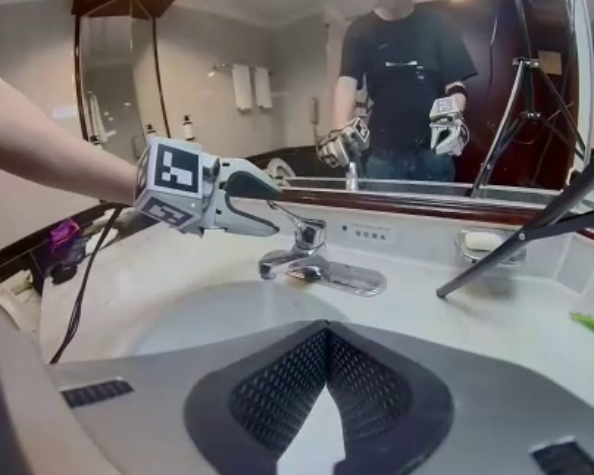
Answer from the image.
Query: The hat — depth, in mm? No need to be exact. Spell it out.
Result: not in view
